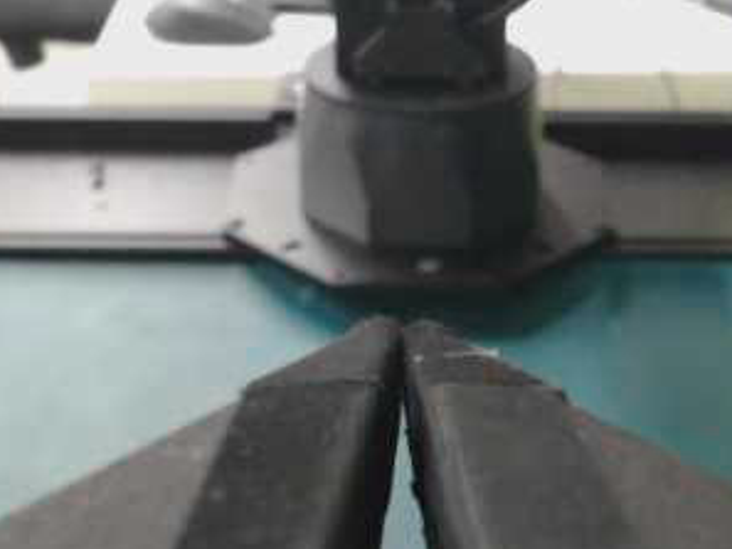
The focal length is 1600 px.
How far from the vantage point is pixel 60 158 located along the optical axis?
0.834 m

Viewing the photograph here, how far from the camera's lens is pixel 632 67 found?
1.064 m

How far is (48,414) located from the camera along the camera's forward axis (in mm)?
620

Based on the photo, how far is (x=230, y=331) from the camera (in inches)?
26.72

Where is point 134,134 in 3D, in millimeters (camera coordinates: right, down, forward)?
(-121, -73, 847)

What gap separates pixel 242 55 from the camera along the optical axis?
1088mm

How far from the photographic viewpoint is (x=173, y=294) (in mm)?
708

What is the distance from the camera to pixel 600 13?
116.1cm

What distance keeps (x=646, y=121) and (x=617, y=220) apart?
94 mm

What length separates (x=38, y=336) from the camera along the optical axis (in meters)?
0.675

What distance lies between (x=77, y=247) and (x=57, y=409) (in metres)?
0.132

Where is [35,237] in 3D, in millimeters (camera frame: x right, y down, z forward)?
(-151, -17, 743)

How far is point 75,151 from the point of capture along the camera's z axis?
84.6cm

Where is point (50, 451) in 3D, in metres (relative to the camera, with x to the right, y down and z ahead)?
(-0.117, 0.066, 0.598)
